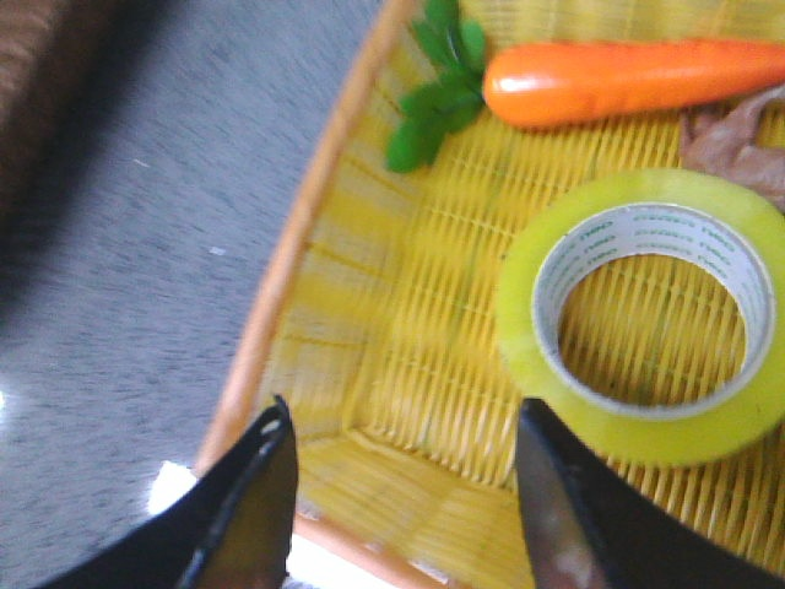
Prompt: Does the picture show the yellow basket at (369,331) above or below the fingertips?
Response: Above.

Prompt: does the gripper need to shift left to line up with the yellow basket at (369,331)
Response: yep

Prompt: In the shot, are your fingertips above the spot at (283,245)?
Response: Nope.

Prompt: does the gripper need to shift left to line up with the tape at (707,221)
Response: nope

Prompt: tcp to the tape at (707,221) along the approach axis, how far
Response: Approx. 12.0 cm.

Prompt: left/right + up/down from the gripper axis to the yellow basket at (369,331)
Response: Left 1.2 cm and down 5.4 cm.

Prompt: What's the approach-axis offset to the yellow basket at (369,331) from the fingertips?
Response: 16.6 cm.

